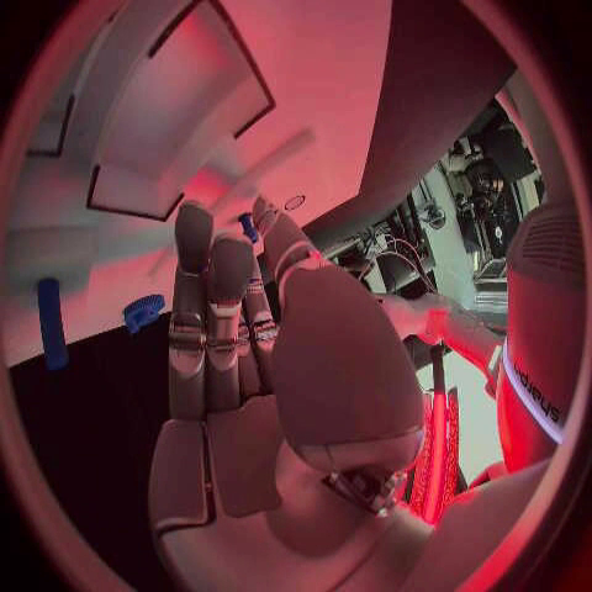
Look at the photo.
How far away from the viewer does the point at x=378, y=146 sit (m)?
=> Around 0.128 metres.
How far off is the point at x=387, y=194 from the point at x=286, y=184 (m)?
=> The distance is about 0.285 metres.
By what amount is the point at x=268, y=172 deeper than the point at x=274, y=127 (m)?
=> Just about 0.030 metres.
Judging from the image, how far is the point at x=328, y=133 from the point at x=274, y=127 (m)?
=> approx 0.044 metres
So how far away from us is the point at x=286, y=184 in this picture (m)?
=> It's 0.128 metres away.
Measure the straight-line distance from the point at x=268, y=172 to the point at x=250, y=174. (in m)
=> My estimate is 0.013 metres.
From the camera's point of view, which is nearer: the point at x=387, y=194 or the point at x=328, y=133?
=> the point at x=328, y=133
